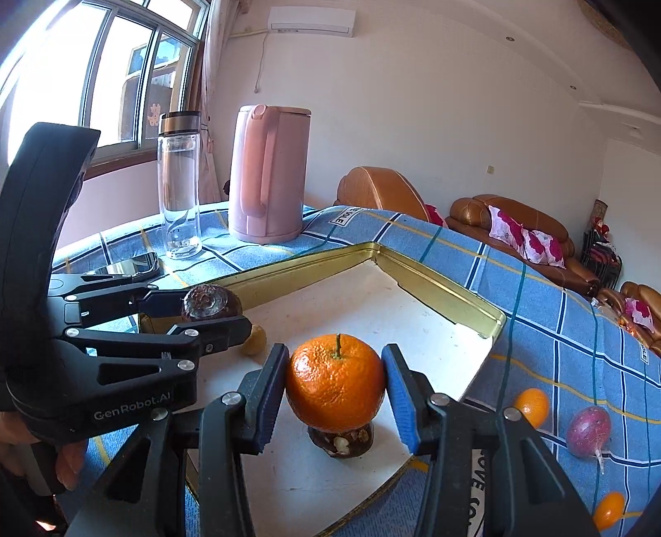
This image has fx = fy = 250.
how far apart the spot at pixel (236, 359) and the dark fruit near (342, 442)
108 mm

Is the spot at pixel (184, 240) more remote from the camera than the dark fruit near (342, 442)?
yes

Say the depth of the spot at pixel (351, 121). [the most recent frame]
1985 mm

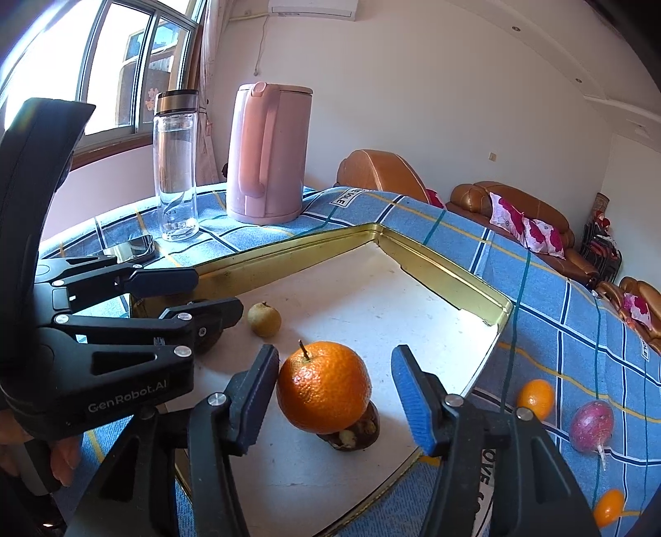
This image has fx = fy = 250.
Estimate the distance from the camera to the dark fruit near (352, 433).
118 mm

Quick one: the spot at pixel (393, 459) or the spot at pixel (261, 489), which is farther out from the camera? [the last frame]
the spot at pixel (393, 459)

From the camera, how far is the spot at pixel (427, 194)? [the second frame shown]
1160 mm

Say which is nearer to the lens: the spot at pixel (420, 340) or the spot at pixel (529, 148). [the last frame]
the spot at pixel (420, 340)

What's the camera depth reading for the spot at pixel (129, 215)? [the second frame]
305 mm

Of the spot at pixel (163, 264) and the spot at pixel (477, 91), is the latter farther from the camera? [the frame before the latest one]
yes

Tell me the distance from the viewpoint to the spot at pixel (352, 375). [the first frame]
95 mm

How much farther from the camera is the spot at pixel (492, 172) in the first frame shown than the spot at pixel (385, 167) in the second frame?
978 mm

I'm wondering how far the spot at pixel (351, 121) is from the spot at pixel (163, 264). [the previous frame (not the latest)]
2270 mm

